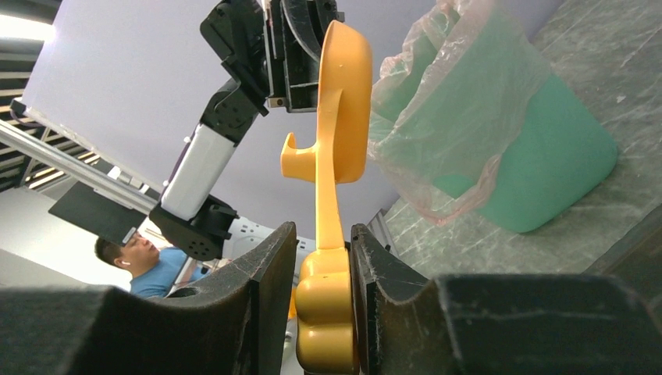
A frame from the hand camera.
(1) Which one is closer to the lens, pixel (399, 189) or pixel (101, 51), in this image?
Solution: pixel (399, 189)
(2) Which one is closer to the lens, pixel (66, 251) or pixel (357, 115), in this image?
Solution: pixel (357, 115)
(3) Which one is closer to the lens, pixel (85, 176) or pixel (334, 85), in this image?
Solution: pixel (334, 85)
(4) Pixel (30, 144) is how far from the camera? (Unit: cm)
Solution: approx. 81.6 centimeters
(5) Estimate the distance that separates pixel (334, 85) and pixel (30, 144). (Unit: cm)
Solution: approx. 97.4 centimeters
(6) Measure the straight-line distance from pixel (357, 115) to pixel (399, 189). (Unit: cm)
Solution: approx. 28.4 centimeters
